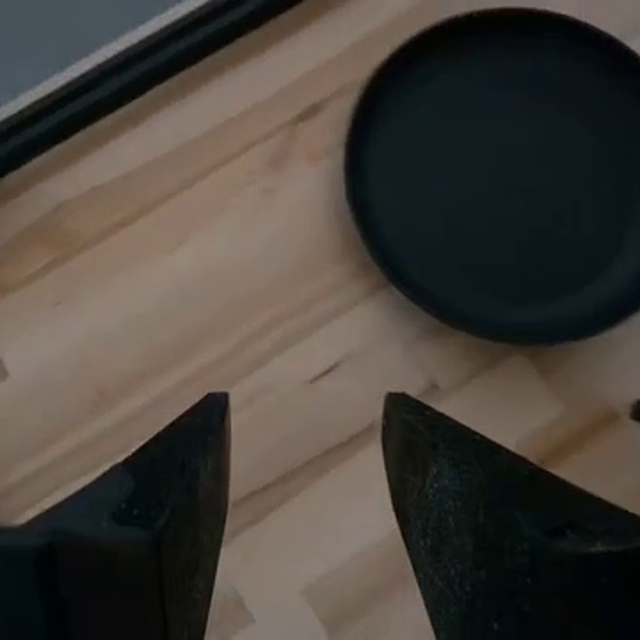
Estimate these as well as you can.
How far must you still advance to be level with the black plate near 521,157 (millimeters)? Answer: 255 millimeters
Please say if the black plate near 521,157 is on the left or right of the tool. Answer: right
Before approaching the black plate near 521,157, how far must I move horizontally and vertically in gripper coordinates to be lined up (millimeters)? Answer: right by 142 millimeters, up by 34 millimeters
